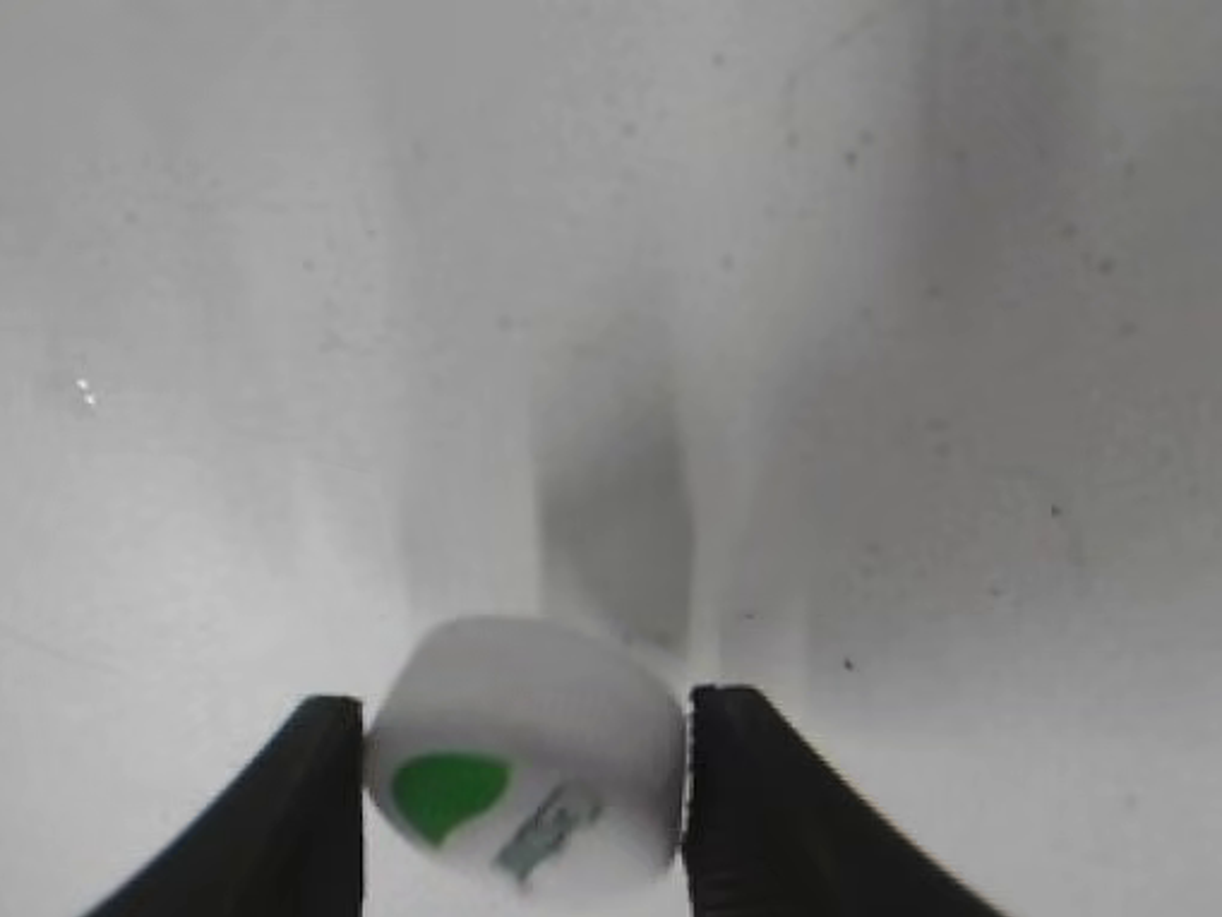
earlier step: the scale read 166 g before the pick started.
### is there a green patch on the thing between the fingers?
yes, there's a green patch on it.

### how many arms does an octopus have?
an octopus has eight arms.

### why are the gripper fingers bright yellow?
they aren't yellow, the gripper fingers are black.

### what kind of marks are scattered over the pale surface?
it has small dark specks scattered across it.

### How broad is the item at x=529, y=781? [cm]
2.9

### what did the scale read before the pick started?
it read 166 g.

